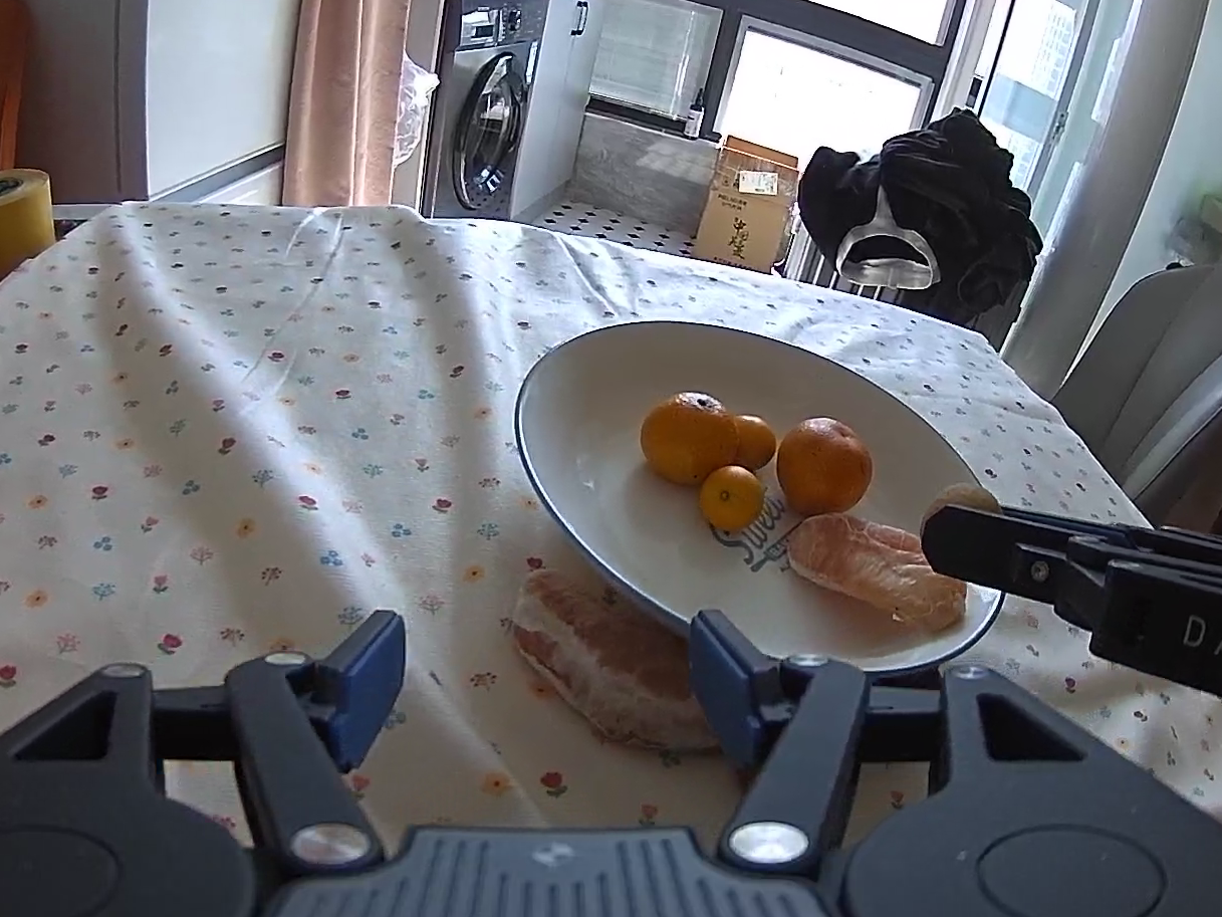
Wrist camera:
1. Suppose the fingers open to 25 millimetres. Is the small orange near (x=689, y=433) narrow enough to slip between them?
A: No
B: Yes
A: No
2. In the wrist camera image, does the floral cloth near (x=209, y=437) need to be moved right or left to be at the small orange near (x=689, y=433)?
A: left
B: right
B: right
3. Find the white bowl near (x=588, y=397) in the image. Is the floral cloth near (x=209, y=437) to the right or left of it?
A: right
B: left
B: left
